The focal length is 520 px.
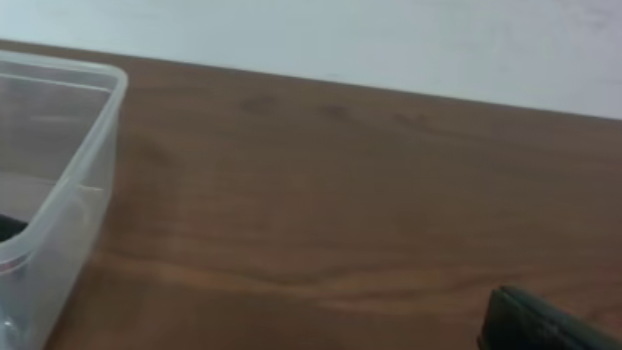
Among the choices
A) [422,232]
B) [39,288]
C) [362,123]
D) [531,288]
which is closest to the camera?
[39,288]

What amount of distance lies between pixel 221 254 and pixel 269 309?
0.054m

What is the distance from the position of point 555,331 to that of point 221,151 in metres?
0.398

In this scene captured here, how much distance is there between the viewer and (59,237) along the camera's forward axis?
239 mm

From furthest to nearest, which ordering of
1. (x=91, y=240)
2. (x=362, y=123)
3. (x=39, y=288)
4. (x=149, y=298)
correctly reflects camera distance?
(x=362, y=123), (x=91, y=240), (x=149, y=298), (x=39, y=288)

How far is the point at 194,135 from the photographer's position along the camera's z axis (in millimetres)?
473

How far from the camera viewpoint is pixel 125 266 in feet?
1.068

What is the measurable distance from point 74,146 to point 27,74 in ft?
0.199

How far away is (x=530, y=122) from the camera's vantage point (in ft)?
2.078

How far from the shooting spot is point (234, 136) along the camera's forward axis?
0.484 meters

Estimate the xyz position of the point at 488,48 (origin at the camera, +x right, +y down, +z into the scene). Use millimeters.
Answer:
(201, -146, 623)

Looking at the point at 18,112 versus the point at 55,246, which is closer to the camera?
the point at 55,246

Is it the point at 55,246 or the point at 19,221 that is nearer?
the point at 55,246

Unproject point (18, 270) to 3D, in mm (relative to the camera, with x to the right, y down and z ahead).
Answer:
(-121, 40, 201)

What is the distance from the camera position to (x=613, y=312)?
1.274 ft

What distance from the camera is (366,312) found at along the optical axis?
338 mm

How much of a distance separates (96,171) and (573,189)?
433 mm

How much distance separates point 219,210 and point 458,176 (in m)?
0.231

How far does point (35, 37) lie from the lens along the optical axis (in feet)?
1.833

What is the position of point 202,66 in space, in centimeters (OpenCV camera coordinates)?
(-13.0, -13.0, 60.4)

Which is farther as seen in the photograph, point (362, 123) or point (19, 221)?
point (362, 123)

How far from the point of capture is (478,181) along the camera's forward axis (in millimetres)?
500

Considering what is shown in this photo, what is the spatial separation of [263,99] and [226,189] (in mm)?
173
